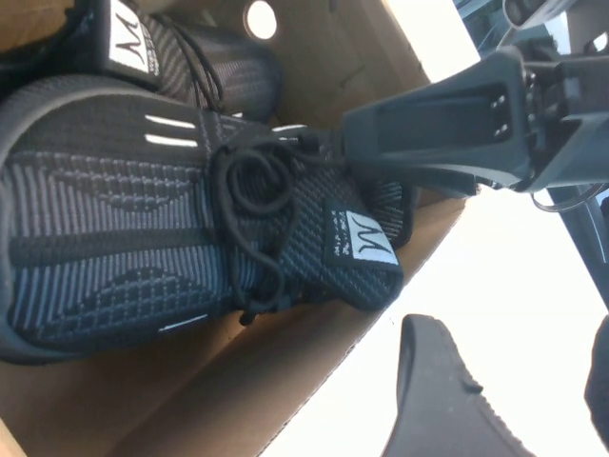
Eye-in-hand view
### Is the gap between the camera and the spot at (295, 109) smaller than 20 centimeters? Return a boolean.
False

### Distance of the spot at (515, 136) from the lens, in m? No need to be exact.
0.22

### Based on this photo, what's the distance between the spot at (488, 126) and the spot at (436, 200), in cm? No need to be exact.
14

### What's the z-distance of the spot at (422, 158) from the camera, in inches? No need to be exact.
10

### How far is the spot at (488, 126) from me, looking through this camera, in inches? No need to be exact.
9

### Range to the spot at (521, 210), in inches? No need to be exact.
27

